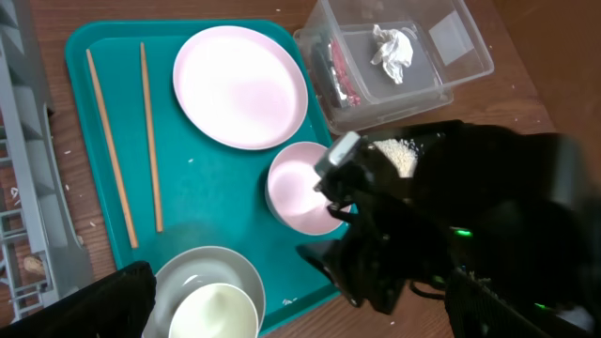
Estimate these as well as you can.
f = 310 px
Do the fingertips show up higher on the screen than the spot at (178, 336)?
Yes.
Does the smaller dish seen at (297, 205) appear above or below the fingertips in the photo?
In the photo, the smaller dish seen at (297, 205) is above the fingertips.
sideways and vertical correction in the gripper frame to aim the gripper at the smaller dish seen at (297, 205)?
Go 6 millimetres left and 152 millimetres down.
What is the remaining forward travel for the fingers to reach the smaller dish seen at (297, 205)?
Close to 278 millimetres.
